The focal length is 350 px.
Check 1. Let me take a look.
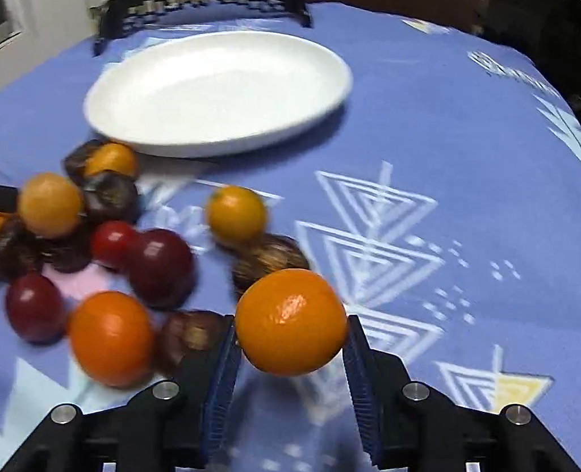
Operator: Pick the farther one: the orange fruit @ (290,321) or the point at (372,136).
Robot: The point at (372,136)
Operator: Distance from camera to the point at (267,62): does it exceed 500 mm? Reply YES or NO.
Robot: NO
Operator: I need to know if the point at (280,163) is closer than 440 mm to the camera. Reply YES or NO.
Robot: YES
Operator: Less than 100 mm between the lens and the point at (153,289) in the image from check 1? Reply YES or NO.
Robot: NO
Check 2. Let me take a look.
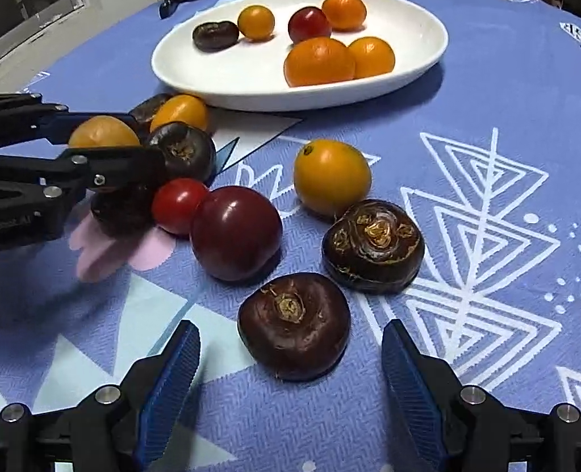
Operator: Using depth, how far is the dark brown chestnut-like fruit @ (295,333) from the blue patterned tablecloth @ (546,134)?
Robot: 220 mm
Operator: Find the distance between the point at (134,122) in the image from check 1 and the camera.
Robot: 293 mm
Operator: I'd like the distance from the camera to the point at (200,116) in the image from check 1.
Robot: 297 mm
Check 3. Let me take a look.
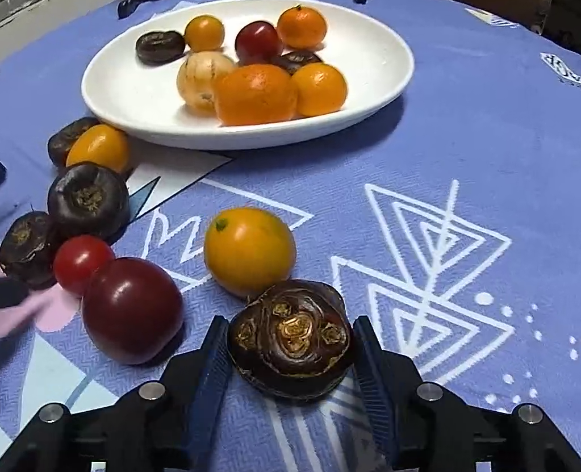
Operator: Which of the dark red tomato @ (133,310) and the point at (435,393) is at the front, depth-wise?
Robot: The point at (435,393)
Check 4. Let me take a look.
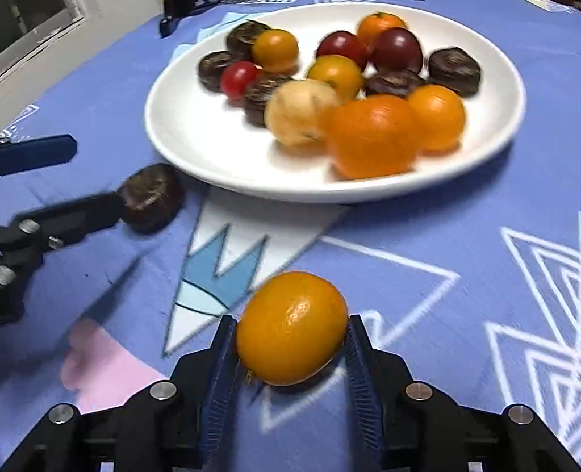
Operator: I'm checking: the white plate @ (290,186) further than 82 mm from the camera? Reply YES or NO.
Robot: YES
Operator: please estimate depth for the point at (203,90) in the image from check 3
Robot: 191 mm
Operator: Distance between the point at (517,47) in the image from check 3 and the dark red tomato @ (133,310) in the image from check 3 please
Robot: 514 mm
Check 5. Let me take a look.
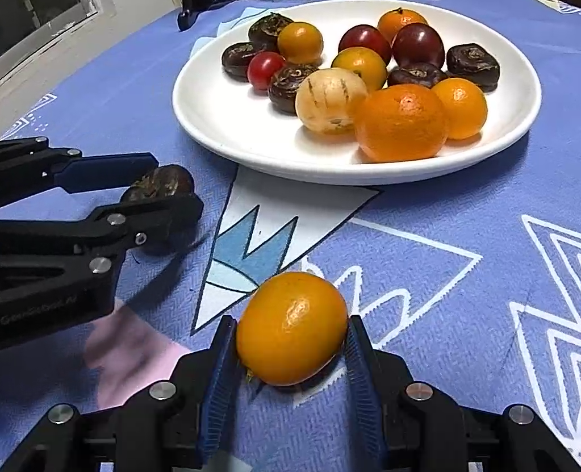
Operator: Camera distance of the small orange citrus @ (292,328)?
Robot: 103 mm
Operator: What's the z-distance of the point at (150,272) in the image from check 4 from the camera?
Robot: 169 mm
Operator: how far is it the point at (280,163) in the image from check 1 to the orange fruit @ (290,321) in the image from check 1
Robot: 183 mm
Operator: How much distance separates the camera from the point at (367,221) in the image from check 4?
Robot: 165 mm
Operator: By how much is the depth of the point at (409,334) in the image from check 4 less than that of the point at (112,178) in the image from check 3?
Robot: 29 mm
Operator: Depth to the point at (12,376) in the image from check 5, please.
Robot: 138 mm
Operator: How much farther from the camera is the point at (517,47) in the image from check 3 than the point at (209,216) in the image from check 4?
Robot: 161 mm
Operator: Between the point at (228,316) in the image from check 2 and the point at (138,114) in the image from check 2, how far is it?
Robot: 168 mm
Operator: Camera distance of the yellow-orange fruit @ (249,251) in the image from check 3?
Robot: 124 mm
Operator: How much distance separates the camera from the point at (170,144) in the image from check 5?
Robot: 238 mm
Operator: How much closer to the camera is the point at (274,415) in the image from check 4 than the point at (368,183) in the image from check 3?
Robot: 69 mm
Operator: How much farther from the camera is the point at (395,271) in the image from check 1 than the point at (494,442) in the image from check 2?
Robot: 138 mm
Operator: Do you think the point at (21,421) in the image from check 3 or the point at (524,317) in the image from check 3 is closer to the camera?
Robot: The point at (21,421) in the image from check 3
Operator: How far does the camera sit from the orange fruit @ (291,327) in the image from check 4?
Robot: 103 mm
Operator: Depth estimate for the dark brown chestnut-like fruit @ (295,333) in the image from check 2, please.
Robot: 117 mm
